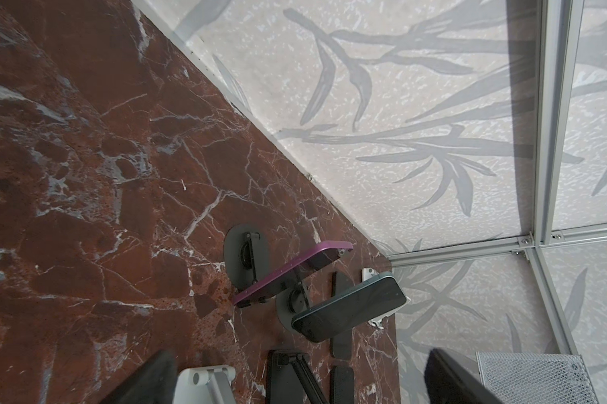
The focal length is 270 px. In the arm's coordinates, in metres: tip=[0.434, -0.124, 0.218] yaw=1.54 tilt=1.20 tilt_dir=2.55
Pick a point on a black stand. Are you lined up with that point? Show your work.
Black stand: at (290, 375)
Where the gripper would land if lowered straight down: (74, 359)
Gap right in the picture ≈ 0.257 m
Gap up in the picture ≈ -0.025 m
Picture right, in the arm's axes = (cos(yaw), sin(yaw)) = (cos(1.54), sin(1.54)) = (0.031, 1.000)
Picture up, in the arm's axes = (-sin(yaw), cos(yaw)) = (-1.000, 0.031)
Move = gap right * picture right + gap up * picture up = 0.257 * (0.031, 1.000) + (-0.025) * (-1.000, 0.031) = (0.033, 0.256) m
Target = tip + move = (0.434, -0.124) + (0.033, 0.256) = (0.467, 0.132) m
Length of the move = sqrt(0.033^2 + 0.256^2) = 0.258 m
Lined up (within 0.02 m)? 0.258 >= 0.02, so no
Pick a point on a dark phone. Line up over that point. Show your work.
Dark phone: at (375, 296)
Where the gripper would land if lowered straight down: (74, 359)
Gap right in the picture ≈ 0.258 m
Gap up in the picture ≈ 0.061 m
Picture right, in the arm's axes = (cos(yaw), sin(yaw)) = (cos(1.54), sin(1.54)) = (0.031, 1.000)
Picture up, in the arm's axes = (-sin(yaw), cos(yaw)) = (-1.000, 0.031)
Move = gap right * picture right + gap up * picture up = 0.258 * (0.031, 1.000) + 0.061 * (-1.000, 0.031) = (-0.053, 0.260) m
Target = tip + move = (0.434, -0.124) + (-0.053, 0.260) = (0.381, 0.136) m
Length of the move = sqrt((-0.053)^2 + 0.260^2) = 0.265 m
Lined up to begin with (within 0.02 m)? 0.265 >= 0.02, so no
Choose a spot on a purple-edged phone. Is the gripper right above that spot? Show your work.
Purple-edged phone: at (327, 251)
Where the gripper would land if lowered straight down: (74, 359)
Gap right in the picture ≈ 0.140 m
Gap up in the picture ≈ 0.087 m
Picture right, in the arm's axes = (cos(yaw), sin(yaw)) = (cos(1.54), sin(1.54)) = (0.031, 1.000)
Picture up, in the arm's axes = (-sin(yaw), cos(yaw)) = (-1.000, 0.031)
Move = gap right * picture right + gap up * picture up = 0.140 * (0.031, 1.000) + 0.087 * (-1.000, 0.031) = (-0.083, 0.143) m
Target = tip + move = (0.434, -0.124) + (-0.083, 0.143) = (0.351, 0.019) m
Length of the move = sqrt((-0.083)^2 + 0.143^2) = 0.165 m
Lined up (within 0.02 m)? 0.165 >= 0.02, so no
